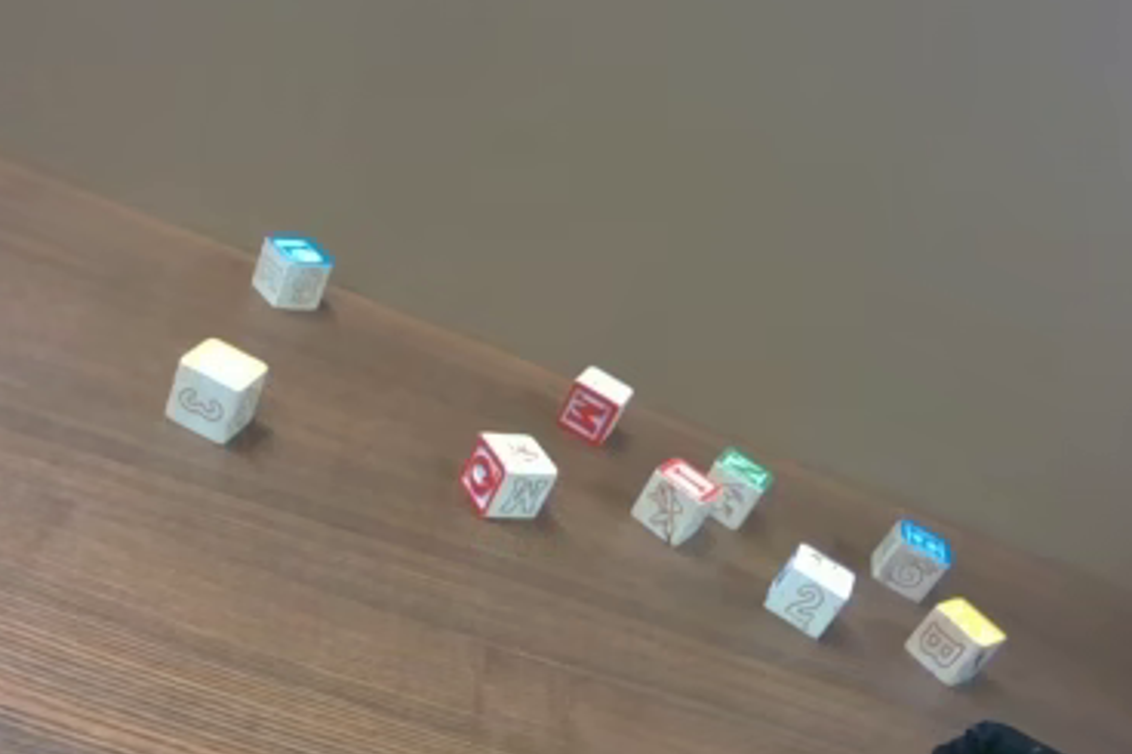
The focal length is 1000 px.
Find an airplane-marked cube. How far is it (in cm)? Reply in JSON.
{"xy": [219, 373], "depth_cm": 42.5}
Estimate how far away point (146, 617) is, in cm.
33.6
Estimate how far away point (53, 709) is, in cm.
29.0
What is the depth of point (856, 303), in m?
0.622
